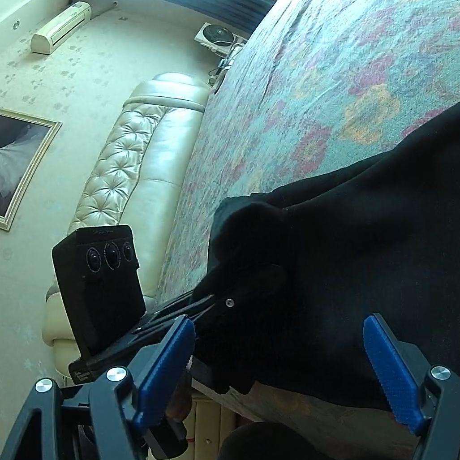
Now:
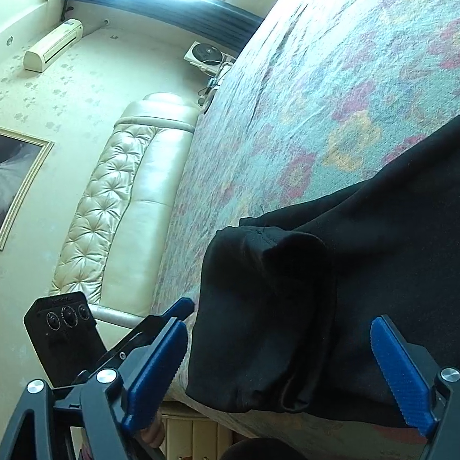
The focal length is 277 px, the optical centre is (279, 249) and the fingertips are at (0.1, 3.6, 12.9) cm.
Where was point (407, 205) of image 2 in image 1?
[433, 176]
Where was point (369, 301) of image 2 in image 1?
[380, 280]
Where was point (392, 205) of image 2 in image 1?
[416, 176]
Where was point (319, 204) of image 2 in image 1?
[334, 177]
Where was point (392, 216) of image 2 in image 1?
[416, 187]
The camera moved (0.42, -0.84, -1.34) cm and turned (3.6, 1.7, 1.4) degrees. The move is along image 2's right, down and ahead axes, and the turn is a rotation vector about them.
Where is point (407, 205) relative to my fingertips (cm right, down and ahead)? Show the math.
In image 1: (433, 176)
Lens distortion: too large to triangulate
Estimated depth: about 14.8 cm
Right of the camera: about 7.5 cm
Down from the camera: about -2.6 cm
Offset = (right, down, depth) - fingertips = (7.5, -2.6, 14.8) - (0.1, 3.6, 12.9) = (7.4, -6.2, 1.9) cm
Between the fingers? no
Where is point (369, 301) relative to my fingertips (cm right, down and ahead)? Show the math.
In image 1: (380, 280)
Lens distortion: too large to triangulate
Estimated depth: about 16.7 cm
Right of the camera: about 5.8 cm
Down from the camera: about 3.3 cm
Offset = (right, down, depth) - fingertips = (5.8, 3.3, 16.7) - (0.1, 3.6, 12.9) = (5.7, -0.3, 3.8) cm
Between the fingers? no
